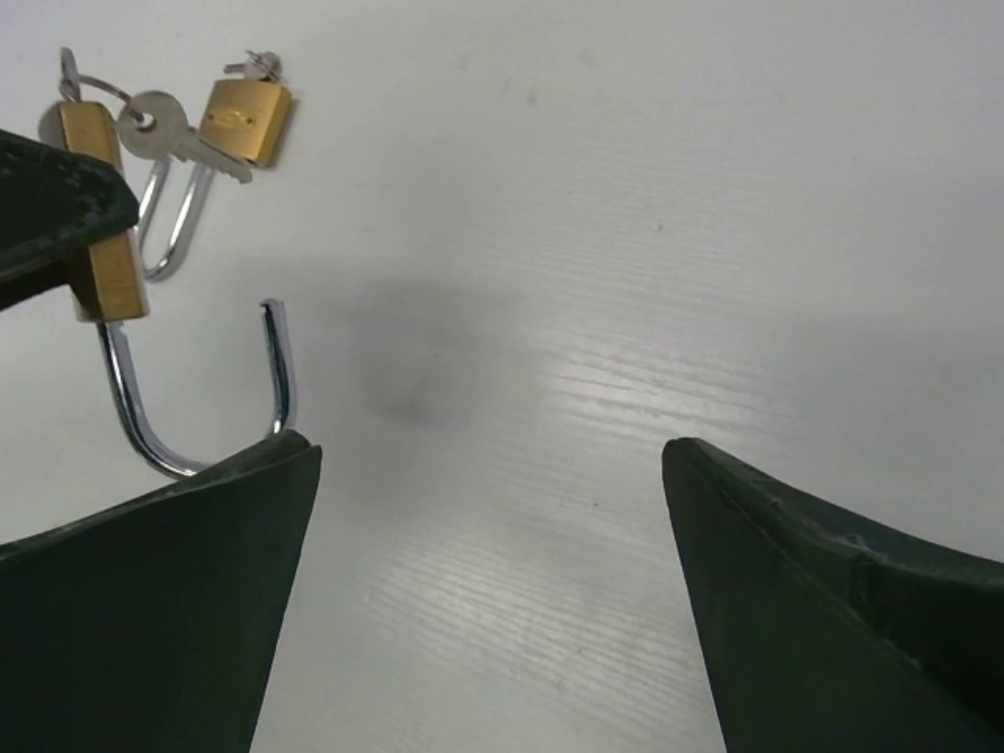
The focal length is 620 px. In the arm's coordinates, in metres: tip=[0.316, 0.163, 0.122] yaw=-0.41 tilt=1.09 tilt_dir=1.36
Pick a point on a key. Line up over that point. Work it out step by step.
Key: pixel (165, 134)
Going straight down, the gripper lands at: (591, 465)
Error right in the image ≈ -0.084 m
Error up in the image ≈ 0.086 m
Image right, in the arm's axes = (cos(yaw), sin(yaw)) = (cos(-0.41), sin(-0.41)) = (0.917, -0.399)
Image up, in the arm's axes = (-sin(yaw), cos(yaw)) = (0.399, 0.917)
Move = error right × image right + error up × image up = -0.084 × (0.917, -0.399) + 0.086 × (0.399, 0.917) = (-0.043, 0.112) m
Goal = tip + move = (0.316, 0.163) + (-0.043, 0.112) = (0.273, 0.275) m
Distance to move = √((-0.043)² + 0.112²) = 0.120 m
Lined up before moving (within 0.02 m)? 0.120 ≥ 0.02, so no
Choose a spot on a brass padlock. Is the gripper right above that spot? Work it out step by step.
Brass padlock: pixel (245, 116)
Going straight down, the gripper lands at: (591, 465)
Error right in the image ≈ -0.189 m
Error up in the image ≈ 0.195 m
Image right, in the arm's axes = (cos(yaw), sin(yaw)) = (cos(-0.41), sin(-0.41)) = (0.917, -0.399)
Image up, in the arm's axes = (-sin(yaw), cos(yaw)) = (0.399, 0.917)
Move = error right × image right + error up × image up = -0.189 × (0.917, -0.399) + 0.195 × (0.399, 0.917) = (-0.096, 0.254) m
Goal = tip + move = (0.316, 0.163) + (-0.096, 0.254) = (0.220, 0.417) m
Distance to move = √((-0.096)² + 0.254²) = 0.272 m
Lined up (within 0.02 m)? 0.272 ≥ 0.02, so no
